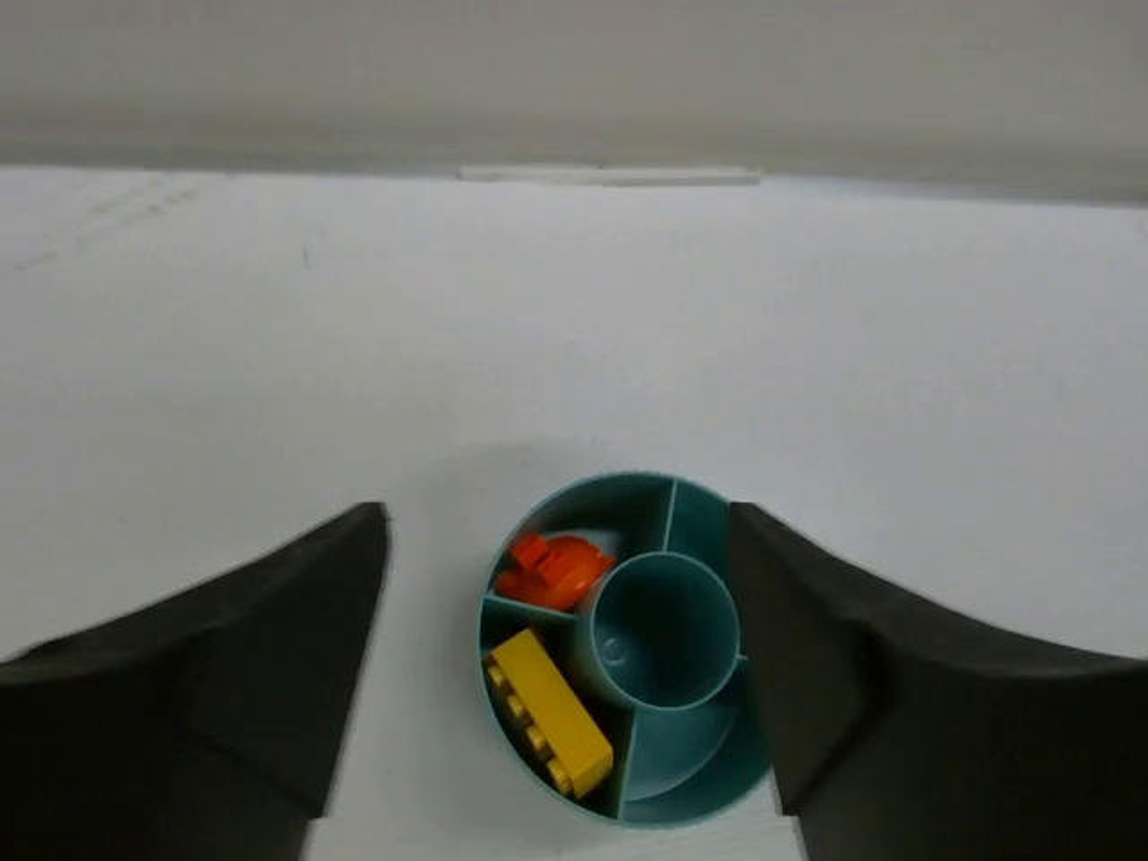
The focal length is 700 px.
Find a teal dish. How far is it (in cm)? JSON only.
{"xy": [648, 650], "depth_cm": 36.2}
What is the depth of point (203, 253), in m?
0.436
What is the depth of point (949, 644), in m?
0.076
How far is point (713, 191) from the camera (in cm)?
54.0
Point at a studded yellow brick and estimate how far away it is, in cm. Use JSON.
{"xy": [576, 754], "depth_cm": 27.4}
